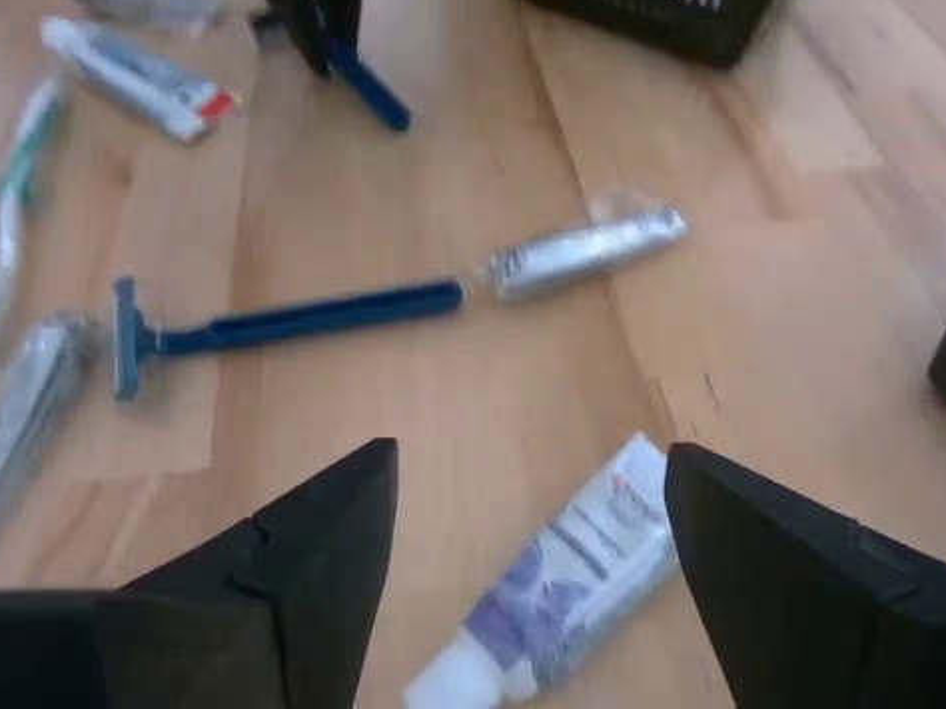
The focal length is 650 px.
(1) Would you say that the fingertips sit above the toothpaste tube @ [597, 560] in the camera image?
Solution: Yes
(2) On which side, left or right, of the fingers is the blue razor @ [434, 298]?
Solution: Left
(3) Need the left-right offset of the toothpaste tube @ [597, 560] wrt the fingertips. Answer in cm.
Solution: Right: 1.8 centimetres
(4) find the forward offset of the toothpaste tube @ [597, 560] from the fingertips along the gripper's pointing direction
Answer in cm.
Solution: Approximately 3.9 centimetres
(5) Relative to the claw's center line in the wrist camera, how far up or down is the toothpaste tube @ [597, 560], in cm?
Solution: Down: 5.1 centimetres
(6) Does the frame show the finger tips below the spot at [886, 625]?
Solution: No
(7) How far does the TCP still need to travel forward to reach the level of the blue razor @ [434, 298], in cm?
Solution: Approximately 11.8 centimetres
